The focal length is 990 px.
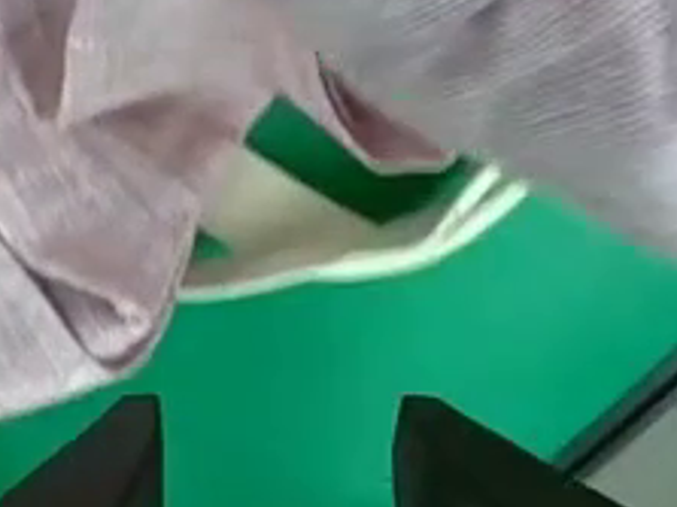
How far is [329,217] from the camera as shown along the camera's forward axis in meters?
0.27

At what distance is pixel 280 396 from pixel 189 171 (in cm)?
9.4

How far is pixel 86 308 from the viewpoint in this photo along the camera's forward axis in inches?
8.69

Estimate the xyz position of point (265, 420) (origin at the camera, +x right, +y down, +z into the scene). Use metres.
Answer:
(-0.024, 0.052, 0.305)

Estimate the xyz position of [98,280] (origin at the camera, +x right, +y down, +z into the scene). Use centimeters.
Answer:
(-5.5, 0.6, 21.8)

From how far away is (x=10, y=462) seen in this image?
10.86 inches

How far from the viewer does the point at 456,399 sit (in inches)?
13.05

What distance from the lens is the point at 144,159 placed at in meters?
0.23

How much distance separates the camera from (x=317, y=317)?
0.30 metres

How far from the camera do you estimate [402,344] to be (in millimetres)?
312

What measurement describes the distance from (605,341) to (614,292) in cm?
1.8

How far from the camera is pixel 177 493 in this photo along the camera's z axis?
0.30m

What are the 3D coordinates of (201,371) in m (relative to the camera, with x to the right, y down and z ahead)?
(-0.041, 0.035, 0.288)

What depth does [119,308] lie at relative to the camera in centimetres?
22.2
